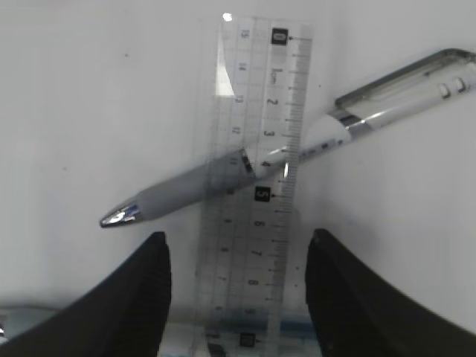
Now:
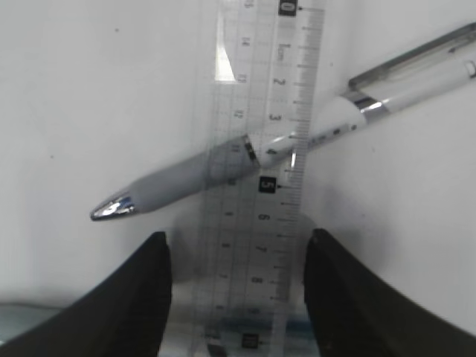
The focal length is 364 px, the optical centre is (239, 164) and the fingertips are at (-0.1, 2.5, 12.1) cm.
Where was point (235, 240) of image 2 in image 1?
[233, 245]
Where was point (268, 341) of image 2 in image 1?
[264, 340]
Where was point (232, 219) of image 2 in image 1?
[230, 226]
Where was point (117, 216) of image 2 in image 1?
[124, 224]
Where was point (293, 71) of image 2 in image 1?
[285, 93]
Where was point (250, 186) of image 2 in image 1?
[246, 195]
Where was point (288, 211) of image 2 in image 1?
[281, 218]
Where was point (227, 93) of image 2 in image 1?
[226, 111]
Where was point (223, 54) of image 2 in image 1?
[222, 78]
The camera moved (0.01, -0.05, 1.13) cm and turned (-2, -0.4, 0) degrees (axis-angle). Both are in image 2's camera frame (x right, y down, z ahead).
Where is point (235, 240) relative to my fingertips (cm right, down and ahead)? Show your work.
Same point in image 1: (233, 245)
Lens distortion: small
Corrected for the turn = (233, 245) rotated by (2, 0.4, 0) degrees = (236, 232)
Shift in y = 232 - 240 = -8 px, too small to triangulate
Depth: about 11.2 cm
Right of the camera = (x - centre x) * depth / focal length = (235 - 239) * 11.2 / 364 = -0.1 cm
Down from the camera = (y - centre y) * depth / focal length = (240 - 164) * 11.2 / 364 = 2.3 cm
From the fingertips = (right, down, depth) - fingertips = (-0.1, 2.3, 11.2) - (-0.1, 2.5, 12.1) = (0.0, -0.2, -0.9) cm
Would the fingertips close on that exact spot? yes
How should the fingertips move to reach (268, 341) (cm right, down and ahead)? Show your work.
Same point in image 1: (264, 340)
Lens distortion: small
Corrected for the turn = (264, 340) rotated by (2, 0.4, 0) degrees = (266, 325)
Shift in y = 325 - 341 = -16 px
Pixels from centre = 325 - 164 = 161 px
Depth = (focal length * move down - pixels from centre * move ahead) / shift = (364 * (-0.05) - 161 * 1.13) / (-16) = (-18.2 - 181.93) / (-16) = -200.13 / (-16) = 12.5 cm
Right of the camera = (x - centre x) * depth / focal length = (268 - 239) * 12.5 / 364 = 1.0 cm
Down from the camera = (y - centre y) * depth / focal length = (341 - 164) * 12.5 / 364 = 6.1 cm
From the fingertips = (right, down, depth) - fingertips = (1.0, 6.1, 12.5) - (-0.1, 2.5, 12.1) = (1.1, 3.6, 0.4) cm
Would the fingertips close on that exact spot? no
